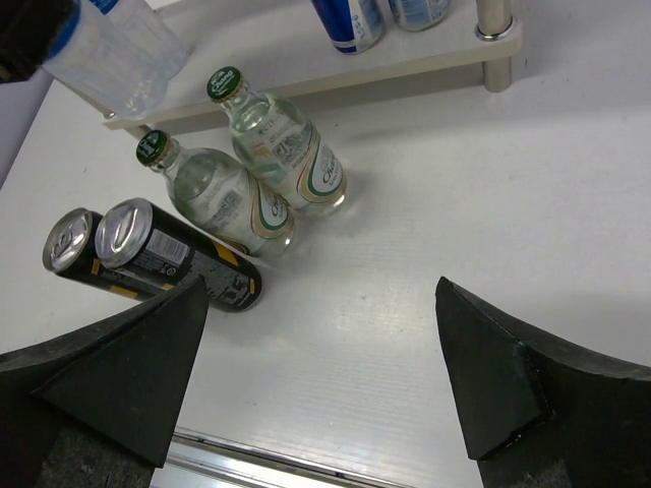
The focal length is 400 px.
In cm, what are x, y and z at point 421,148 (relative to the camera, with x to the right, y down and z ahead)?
(8.5, -8.9, 38.3)

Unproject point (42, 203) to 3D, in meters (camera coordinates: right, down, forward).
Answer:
(-0.459, -0.060, 0.622)

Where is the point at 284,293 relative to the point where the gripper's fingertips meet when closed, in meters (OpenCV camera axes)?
(-0.042, 0.031, 0.236)

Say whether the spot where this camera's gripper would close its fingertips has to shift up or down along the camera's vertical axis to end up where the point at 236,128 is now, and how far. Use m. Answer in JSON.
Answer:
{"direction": "up", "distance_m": 0.101}

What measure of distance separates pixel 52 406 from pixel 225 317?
341mm

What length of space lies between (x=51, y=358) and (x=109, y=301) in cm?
46.1

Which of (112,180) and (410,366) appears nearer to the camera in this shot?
(410,366)

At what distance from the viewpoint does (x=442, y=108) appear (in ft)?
1.280

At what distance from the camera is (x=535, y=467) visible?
7.6 centimetres

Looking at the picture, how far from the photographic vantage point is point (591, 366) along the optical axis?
0.070 meters

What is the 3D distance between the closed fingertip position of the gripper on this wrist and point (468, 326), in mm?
57

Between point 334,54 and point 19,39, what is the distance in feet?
0.807

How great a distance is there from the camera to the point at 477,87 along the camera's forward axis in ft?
1.256

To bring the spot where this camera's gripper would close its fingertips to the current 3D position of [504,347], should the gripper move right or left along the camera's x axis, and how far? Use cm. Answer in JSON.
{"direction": "right", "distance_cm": 4.4}

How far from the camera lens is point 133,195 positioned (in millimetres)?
537

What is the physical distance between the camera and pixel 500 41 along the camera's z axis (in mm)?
315

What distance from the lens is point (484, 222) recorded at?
1.091ft

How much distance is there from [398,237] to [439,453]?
0.571ft

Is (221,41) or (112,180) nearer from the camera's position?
(221,41)

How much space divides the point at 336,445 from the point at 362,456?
0.076 ft

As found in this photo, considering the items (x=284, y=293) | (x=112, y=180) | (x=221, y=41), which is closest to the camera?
(x=284, y=293)

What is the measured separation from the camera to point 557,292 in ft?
0.956

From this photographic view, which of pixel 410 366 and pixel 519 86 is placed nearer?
pixel 410 366

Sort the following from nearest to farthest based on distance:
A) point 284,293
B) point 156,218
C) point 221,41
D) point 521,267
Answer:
point 156,218 < point 521,267 < point 284,293 < point 221,41

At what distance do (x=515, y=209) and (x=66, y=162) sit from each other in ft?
2.191

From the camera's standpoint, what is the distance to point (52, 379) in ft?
0.229

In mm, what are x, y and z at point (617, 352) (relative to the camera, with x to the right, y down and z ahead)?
(190, 74, 264)
